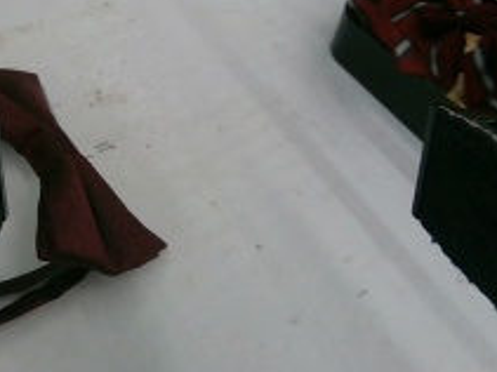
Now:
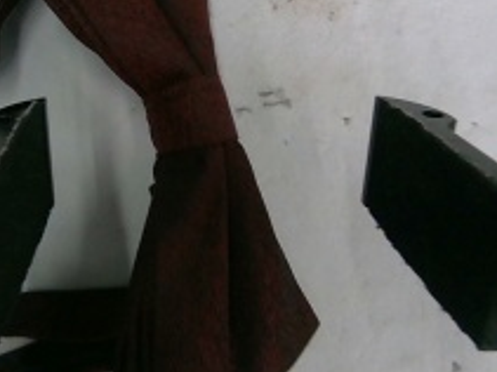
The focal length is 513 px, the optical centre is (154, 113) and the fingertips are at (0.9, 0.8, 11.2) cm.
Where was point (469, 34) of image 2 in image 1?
[200, 88]
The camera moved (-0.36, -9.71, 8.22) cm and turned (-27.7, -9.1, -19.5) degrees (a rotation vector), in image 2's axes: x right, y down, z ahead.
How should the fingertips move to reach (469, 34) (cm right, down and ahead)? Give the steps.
Same point in image 1: (200, 88)
Lens distortion: small
Without the rotation = (200, 88) rotated by (27.7, 9.1, 19.5) degrees = (352, -152)
Parallax in y = -152 - 34 = -186 px
Pixels from centre = -152 - 113 = -265 px
Depth = (focal length * move down - pixels from centre * move ahead) / parallax = (513 * (-9.71) - (-265) * 8.22) / (-186) = (-4981.23 - (-2178.3)) / (-186) = -2802.93 / (-186) = 15.1 cm
Right of the camera = (x - centre x) * depth / focal length = (469 - 154) * 15.1 / 513 = 9.3 cm
Down from the camera = (y - centre y) * depth / focal length = (34 - 113) * 15.1 / 513 = -2.3 cm
From the fingertips = (right, down, depth) - fingertips = (9.3, -2.3, 15.1) - (0.9, 0.8, 11.2) = (8.4, -3.1, 3.9) cm
Between the fingers? no
